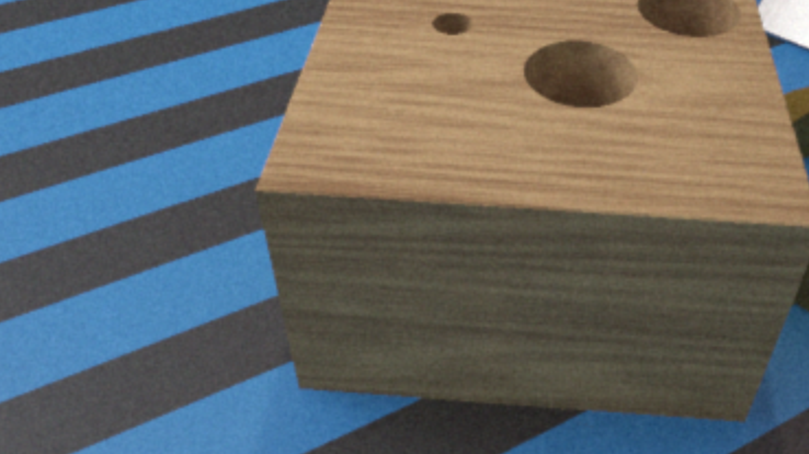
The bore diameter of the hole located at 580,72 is 1.2 inches.
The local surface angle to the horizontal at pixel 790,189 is 0 degrees.
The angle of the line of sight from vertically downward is 44 degrees.
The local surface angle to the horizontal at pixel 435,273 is 90 degrees.
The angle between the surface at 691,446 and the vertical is 90 degrees.
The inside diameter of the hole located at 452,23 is 0.5 inches.
